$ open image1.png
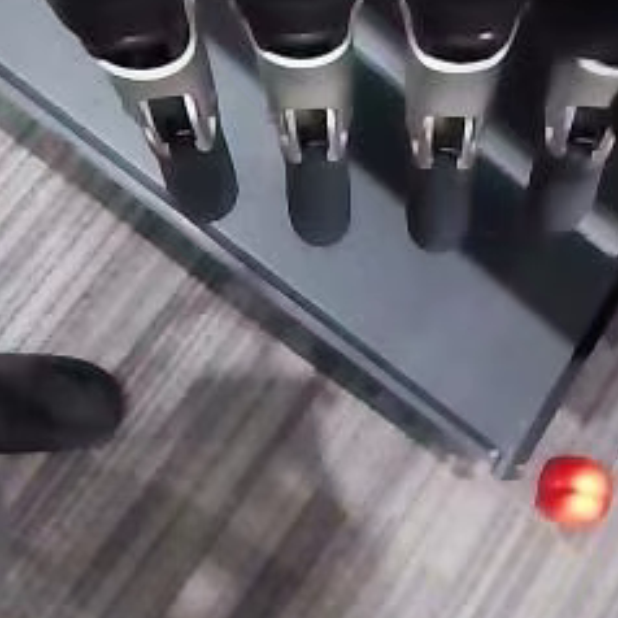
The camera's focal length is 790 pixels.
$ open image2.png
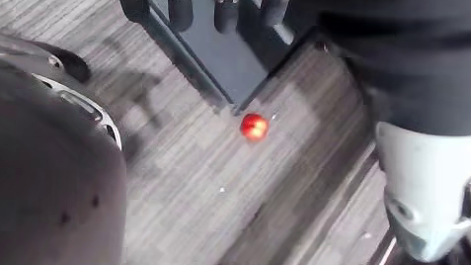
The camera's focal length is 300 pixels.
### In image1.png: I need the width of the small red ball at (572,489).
about 6.1 centimetres

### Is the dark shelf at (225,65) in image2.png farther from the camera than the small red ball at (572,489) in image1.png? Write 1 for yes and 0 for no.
0

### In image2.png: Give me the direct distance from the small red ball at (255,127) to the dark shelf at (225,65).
about 19.6 centimetres

